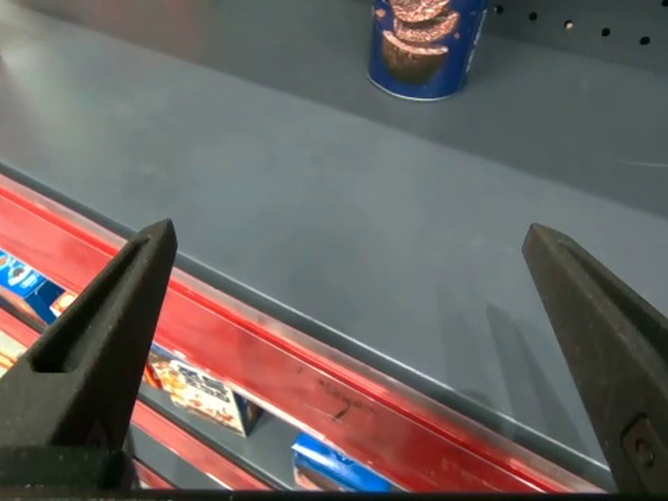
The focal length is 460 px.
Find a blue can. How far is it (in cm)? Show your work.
Position in the image: (426, 29)
Opposite edges: (372, 50), (473, 50)
Span in pixels = 473 - 372 = 101 px
Physical span ≈ 17.1 cm
Depth = focal length × physical span / span in pixels = 460 × 17.1 / 101 = 77.9 cm
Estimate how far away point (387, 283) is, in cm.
54.8
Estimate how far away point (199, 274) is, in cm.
55.1
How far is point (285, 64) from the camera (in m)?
0.907
